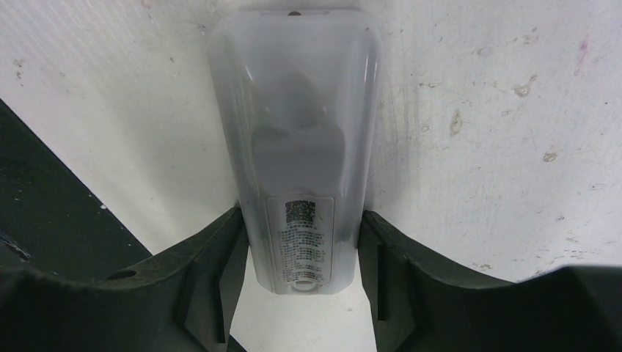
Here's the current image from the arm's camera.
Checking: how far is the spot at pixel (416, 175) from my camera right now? 0.133 m
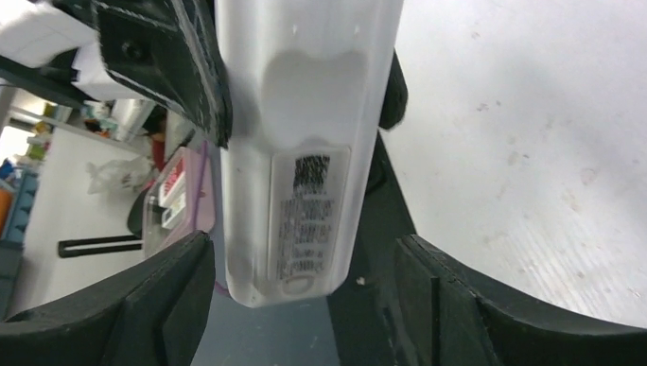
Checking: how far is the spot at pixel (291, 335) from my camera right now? 0.485 m
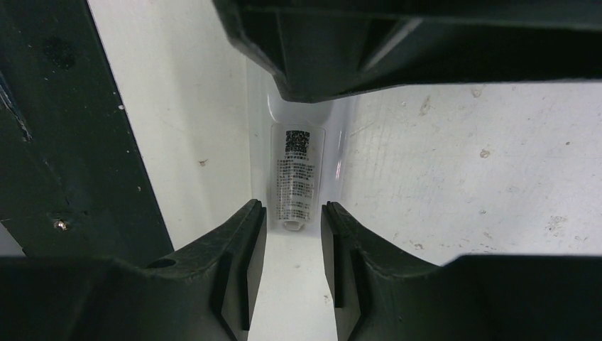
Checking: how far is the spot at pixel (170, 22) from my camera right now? 0.137 m
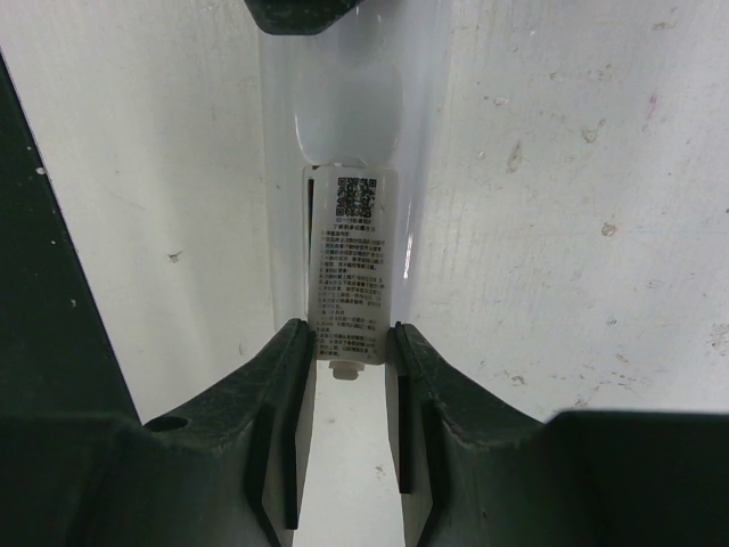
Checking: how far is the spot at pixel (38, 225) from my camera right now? 0.178 m
